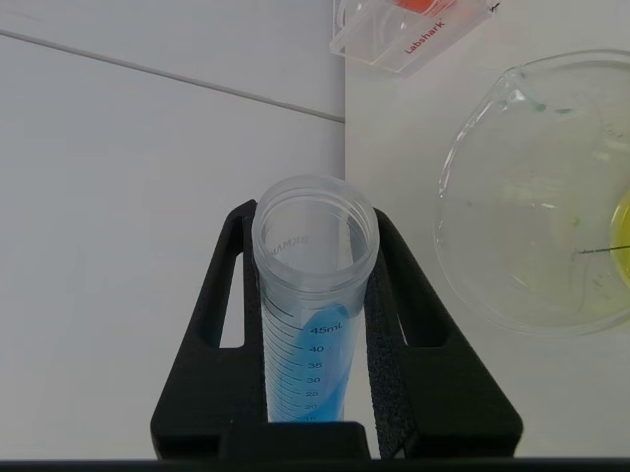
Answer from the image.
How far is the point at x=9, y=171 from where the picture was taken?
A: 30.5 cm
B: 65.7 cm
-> A
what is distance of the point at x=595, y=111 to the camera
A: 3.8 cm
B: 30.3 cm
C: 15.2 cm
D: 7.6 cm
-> C
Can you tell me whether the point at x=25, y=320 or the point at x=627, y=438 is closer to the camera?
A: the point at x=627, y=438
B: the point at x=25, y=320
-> A
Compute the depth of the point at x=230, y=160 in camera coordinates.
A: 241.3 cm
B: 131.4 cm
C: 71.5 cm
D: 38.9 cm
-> D
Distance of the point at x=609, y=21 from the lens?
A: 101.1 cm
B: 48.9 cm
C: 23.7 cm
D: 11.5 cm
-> C
